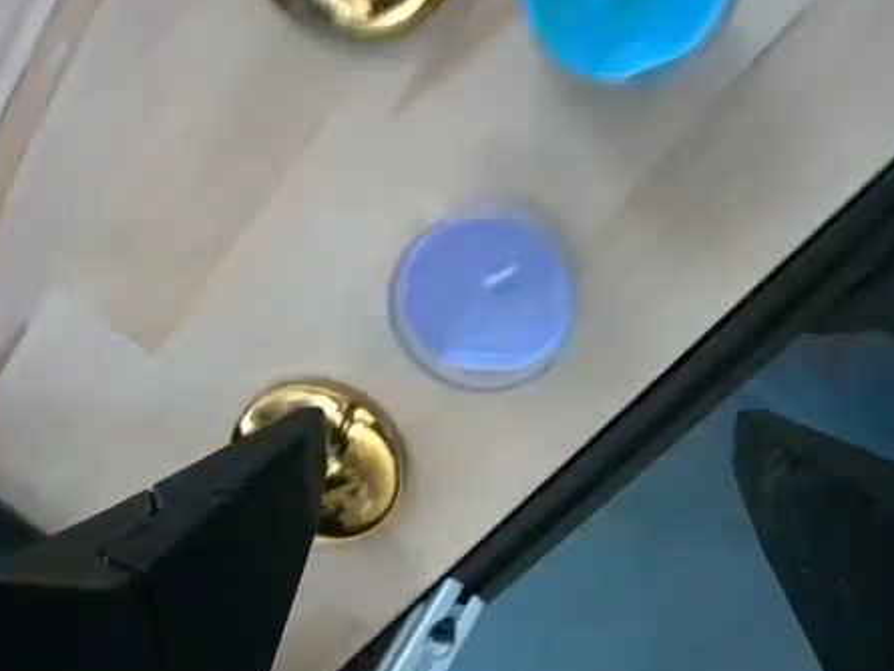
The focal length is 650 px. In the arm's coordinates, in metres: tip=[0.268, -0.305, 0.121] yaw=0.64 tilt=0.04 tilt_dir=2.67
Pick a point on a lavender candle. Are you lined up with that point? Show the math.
Lavender candle: at (485, 300)
Spot straight below the gripper: (510, 310)
Gap right in the picture ≈ -0.007 m
Gap up in the picture ≈ 0.003 m
Picture right, in the arm's axes = (cos(yaw), sin(yaw)) = (cos(0.64), sin(0.64)) = (0.802, 0.597)
Picture up, in the arm's axes = (-sin(yaw), cos(yaw)) = (-0.597, 0.802)
Move = gap right × picture right + gap up × picture up = -0.007 × (0.802, 0.597) + 0.003 × (-0.597, 0.802) = (-0.007, -0.002) m
New position = tip + move = (0.268, -0.305) + (-0.007, -0.002) = (0.261, -0.307) m
Distance to move = √((-0.007)² + (-0.002)²) = 0.007 m
Lined up (within 0.02 m)? 0.007 < 0.02, so yes
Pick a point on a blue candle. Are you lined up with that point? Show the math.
Blue candle: at (629, 7)
Spot straight below the gripper: (510, 310)
Gap right in the picture ≈ 0.027 m
Gap up in the picture ≈ 0.077 m
Picture right, in the arm's axes = (cos(yaw), sin(yaw)) = (cos(0.64), sin(0.64)) = (0.802, 0.597)
Picture up, in the arm's axes = (-sin(yaw), cos(yaw)) = (-0.597, 0.802)
Move = gap right × picture right + gap up × picture up = 0.027 × (0.802, 0.597) + 0.077 × (-0.597, 0.802) = (-0.024, 0.078) m
New position = tip + move = (0.268, -0.305) + (-0.024, 0.078) = (0.244, -0.227) m
Distance to move = √((-0.024)² + 0.078²) = 0.082 m
Lined up (within 0.02 m)? 0.082 ≥ 0.02, so no
